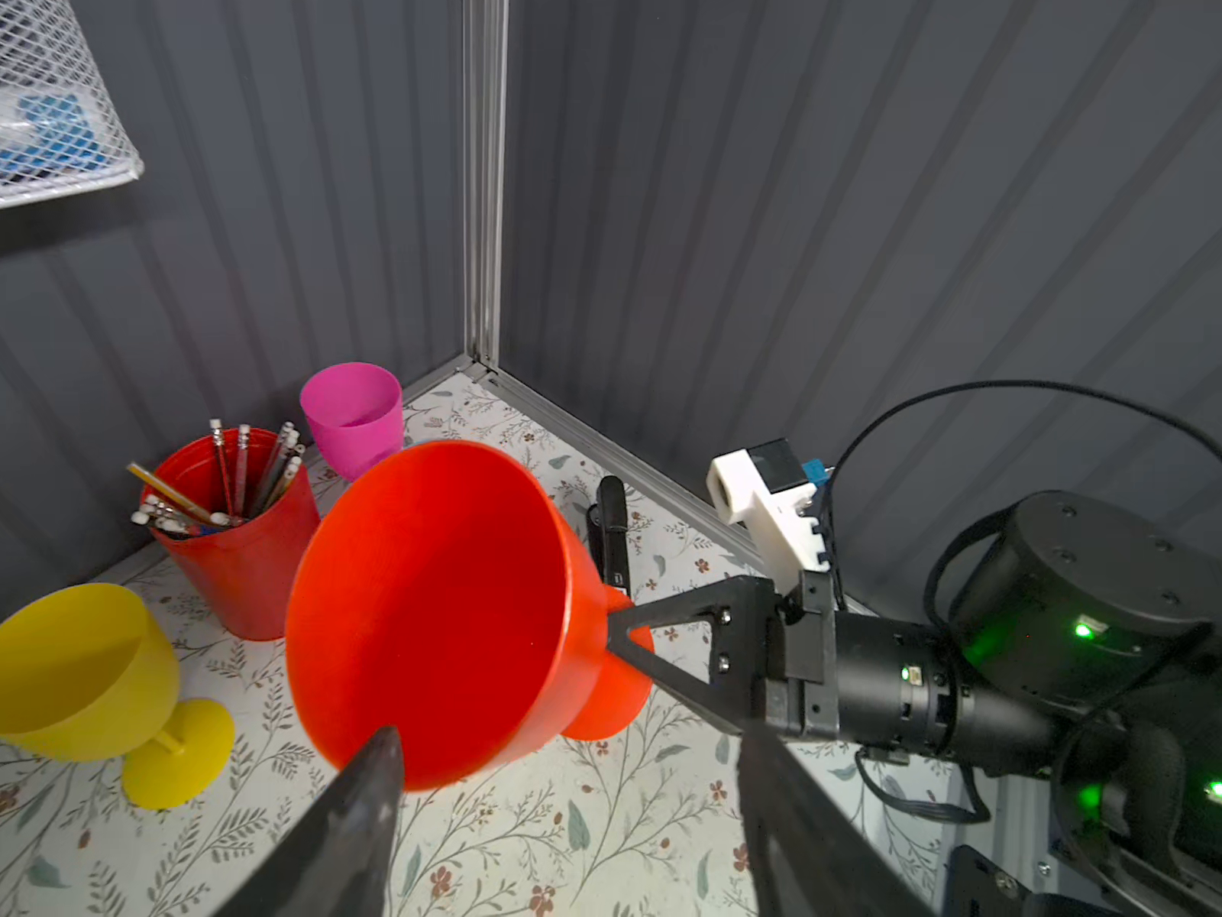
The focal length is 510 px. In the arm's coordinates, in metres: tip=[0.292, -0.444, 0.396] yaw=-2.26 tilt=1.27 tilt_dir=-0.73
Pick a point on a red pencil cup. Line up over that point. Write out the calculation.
Red pencil cup: at (240, 565)
Going straight down, the gripper lands: below the picture
Gap right in the picture ≈ -0.217 m
Gap up in the picture ≈ 0.200 m
Picture right, in the arm's axes = (cos(yaw), sin(yaw)) = (cos(-2.26), sin(-2.26)) = (-0.636, -0.772)
Picture up, in the arm's axes = (-sin(yaw), cos(yaw)) = (0.772, -0.636)
Move = gap right * picture right + gap up * picture up = -0.217 * (-0.636, -0.772) + 0.200 * (0.772, -0.636) = (0.292, 0.040) m
Target = tip + move = (0.292, -0.444) + (0.292, 0.040) = (0.584, -0.404) m
Length of the move = sqrt(0.292^2 + 0.040^2) = 0.295 m
Lined up to begin with (within 0.02 m)? 0.295 >= 0.02, so no
